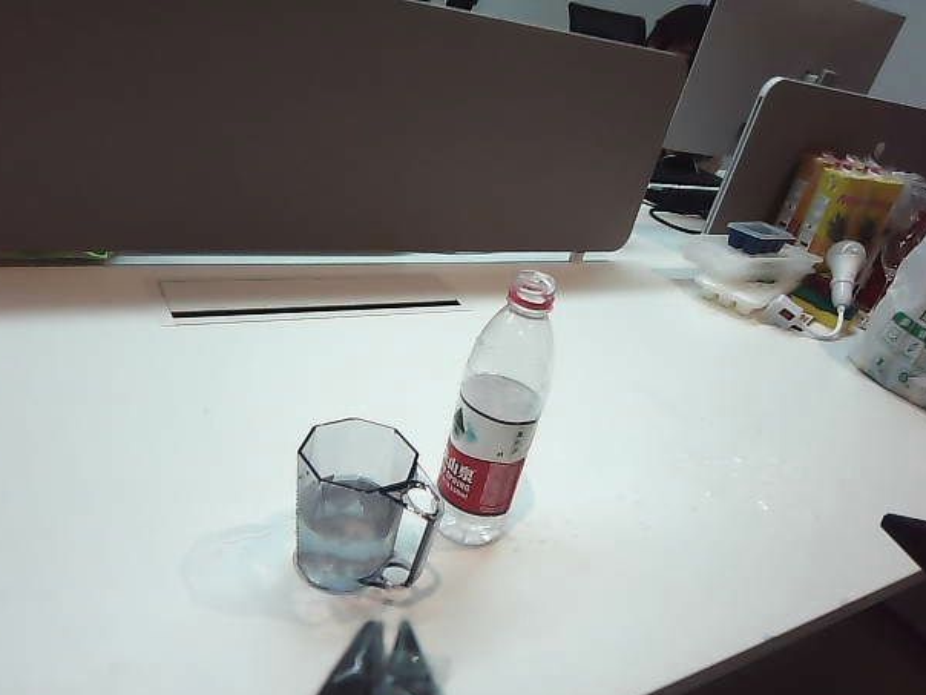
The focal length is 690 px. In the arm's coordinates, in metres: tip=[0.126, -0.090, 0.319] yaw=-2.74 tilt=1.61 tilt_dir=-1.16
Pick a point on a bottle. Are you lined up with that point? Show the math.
Bottle: pixel (509, 364)
Going straight down, the gripper lands: below the picture
Offset right in the picture ≈ 0.066 m
Offset up in the picture ≈ 0.371 m
Picture right, in the arm's axes = (cos(yaw), sin(yaw)) = (cos(-2.74), sin(-2.74)) = (-0.920, -0.391)
Picture up, in the arm's axes = (-sin(yaw), cos(yaw)) = (0.391, -0.920)
Move = offset right × picture right + offset up × picture up = 0.066 × (-0.920, -0.391) + 0.371 × (0.391, -0.920) = (0.084, -0.367) m
Goal = tip + move = (0.126, -0.090) + (0.084, -0.367) = (0.210, -0.457) m
Length of the move = √(0.084² + (-0.367)²) = 0.376 m
Lined up (within 0.02 m)? 0.376 ≥ 0.02, so no
